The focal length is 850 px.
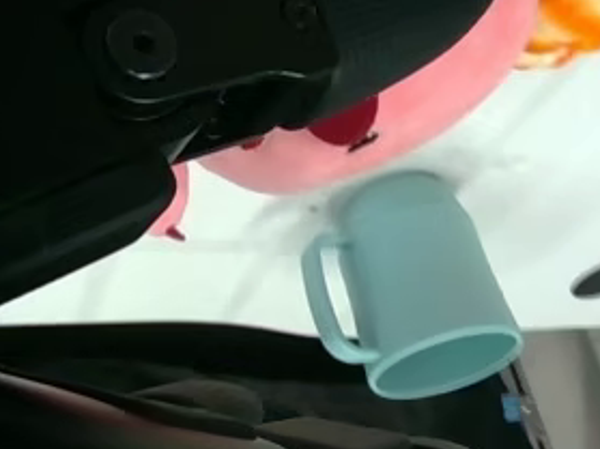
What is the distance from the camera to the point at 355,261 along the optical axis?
41.2 centimetres

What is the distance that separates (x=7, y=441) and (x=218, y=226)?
0.361 meters

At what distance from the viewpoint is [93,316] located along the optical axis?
47.1 cm

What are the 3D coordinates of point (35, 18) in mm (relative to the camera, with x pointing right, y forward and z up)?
(-24, 79, 19)

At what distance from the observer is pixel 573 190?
19.10 inches

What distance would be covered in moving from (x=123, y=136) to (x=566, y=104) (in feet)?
1.177

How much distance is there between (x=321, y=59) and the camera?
0.311 feet

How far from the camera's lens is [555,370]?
7.193ft

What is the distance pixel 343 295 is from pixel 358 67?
43.1cm

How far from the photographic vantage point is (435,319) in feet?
1.242

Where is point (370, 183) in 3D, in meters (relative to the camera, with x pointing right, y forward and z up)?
(0.036, 0.425, 0.020)

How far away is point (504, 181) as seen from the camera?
457 millimetres

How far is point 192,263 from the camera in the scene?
45.0 cm

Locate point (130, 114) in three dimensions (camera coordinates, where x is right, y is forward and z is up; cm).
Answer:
(-1.7, 8.5, 1.1)

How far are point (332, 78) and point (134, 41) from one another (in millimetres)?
24

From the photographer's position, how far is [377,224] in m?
0.414
